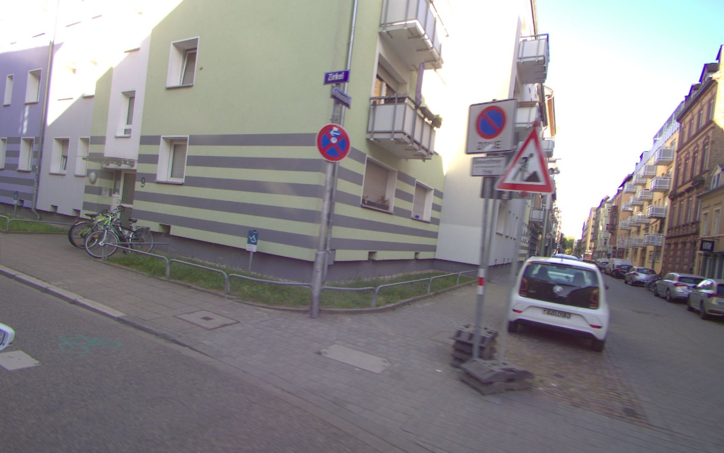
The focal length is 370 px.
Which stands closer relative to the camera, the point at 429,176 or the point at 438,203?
the point at 429,176

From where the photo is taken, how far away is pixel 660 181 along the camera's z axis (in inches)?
1487

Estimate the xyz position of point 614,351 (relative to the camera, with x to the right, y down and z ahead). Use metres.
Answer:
(4.58, 2.01, 6.79)

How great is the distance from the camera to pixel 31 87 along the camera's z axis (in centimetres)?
1594

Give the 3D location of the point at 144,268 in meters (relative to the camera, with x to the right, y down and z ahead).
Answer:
(-4.79, 0.68, 8.14)

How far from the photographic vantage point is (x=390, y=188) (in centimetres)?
1210

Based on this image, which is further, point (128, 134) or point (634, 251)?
point (634, 251)

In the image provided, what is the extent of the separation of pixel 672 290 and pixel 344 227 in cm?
1803

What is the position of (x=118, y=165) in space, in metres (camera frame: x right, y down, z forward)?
(-8.03, -2.23, 12.20)

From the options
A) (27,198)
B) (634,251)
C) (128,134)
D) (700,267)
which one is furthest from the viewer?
(634,251)

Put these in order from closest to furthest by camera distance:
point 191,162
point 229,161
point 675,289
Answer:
point 229,161 → point 191,162 → point 675,289

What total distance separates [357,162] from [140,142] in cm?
726

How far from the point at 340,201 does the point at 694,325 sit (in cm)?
1224

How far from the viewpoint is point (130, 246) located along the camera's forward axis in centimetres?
979

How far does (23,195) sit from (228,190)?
12122 millimetres

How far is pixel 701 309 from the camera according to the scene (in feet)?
45.6

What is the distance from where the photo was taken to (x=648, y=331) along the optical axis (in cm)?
958

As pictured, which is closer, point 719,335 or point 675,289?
point 719,335

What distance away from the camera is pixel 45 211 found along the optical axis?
1450 centimetres

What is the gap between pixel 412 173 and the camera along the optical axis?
13.1 m

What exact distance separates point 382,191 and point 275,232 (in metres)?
4.19

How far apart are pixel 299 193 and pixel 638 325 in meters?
9.96

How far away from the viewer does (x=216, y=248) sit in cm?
1013
